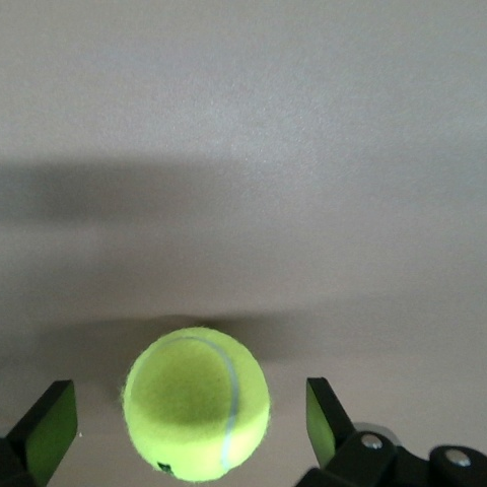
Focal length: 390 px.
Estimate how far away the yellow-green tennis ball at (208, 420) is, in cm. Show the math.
Actual size ≈ 6.3 cm
Opposite edges: (151, 344), (240, 463)
Size in pixels = √((240 − 151)² + (463 − 344)²) = 149 px
Distance from the camera = focal length × actual size ÷ size in pixels = 390 × 6.3 ÷ 149 = 16.5 cm
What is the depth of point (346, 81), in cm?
19.1
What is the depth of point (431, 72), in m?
0.19
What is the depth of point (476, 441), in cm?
24.2
